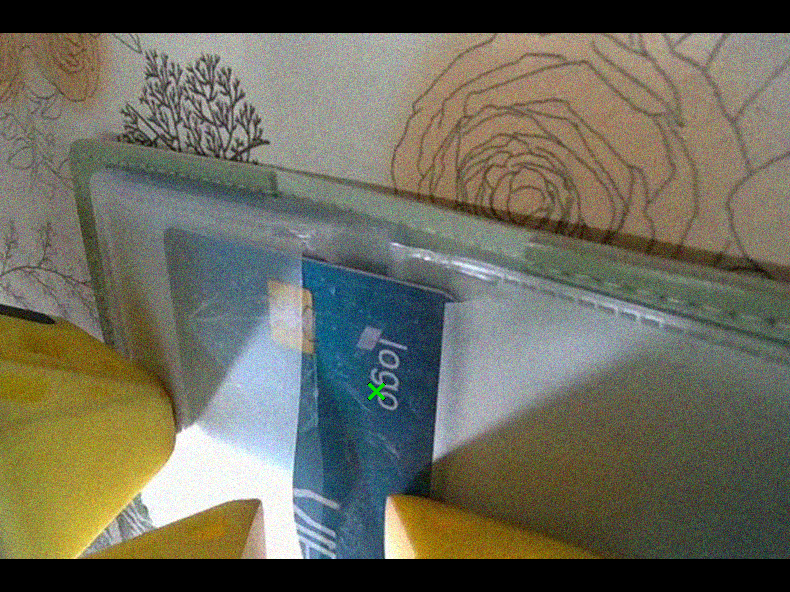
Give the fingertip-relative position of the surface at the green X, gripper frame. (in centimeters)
right 0.7, up 2.2, forward 0.5
